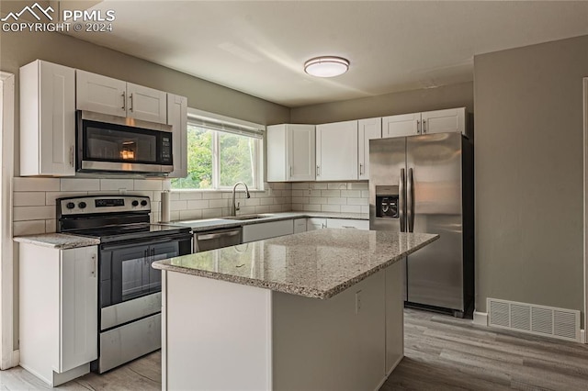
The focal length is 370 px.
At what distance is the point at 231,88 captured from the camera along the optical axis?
14.5ft

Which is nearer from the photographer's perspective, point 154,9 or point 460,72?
point 154,9

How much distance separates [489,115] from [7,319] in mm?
4181

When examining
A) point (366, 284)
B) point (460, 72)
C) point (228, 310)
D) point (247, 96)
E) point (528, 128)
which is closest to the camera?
point (228, 310)

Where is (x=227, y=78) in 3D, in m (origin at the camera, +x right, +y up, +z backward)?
(-0.72, 1.27, -4.02)

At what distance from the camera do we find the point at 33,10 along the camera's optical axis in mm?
2627

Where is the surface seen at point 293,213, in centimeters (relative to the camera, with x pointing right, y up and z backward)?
(-1, -24, -496)

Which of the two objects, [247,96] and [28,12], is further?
[247,96]

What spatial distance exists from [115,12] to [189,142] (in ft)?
5.37

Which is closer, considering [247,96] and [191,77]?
[191,77]

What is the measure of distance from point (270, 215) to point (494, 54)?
293 centimetres

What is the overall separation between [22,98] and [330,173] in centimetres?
332

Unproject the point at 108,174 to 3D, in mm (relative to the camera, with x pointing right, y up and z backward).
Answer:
(-1452, 162, -2896)

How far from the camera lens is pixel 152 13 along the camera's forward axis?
2.56 meters

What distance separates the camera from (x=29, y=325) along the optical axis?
2.54m

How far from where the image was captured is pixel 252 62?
11.6 ft

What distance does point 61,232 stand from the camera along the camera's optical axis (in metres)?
2.74

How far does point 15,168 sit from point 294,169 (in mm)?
3081

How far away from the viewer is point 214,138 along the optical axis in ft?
14.1

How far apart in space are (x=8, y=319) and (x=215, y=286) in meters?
2.03

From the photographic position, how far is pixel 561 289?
3064mm

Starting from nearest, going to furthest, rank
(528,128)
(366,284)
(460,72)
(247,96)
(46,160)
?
(366,284) → (46,160) → (528,128) → (460,72) → (247,96)

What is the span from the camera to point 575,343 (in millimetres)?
2973
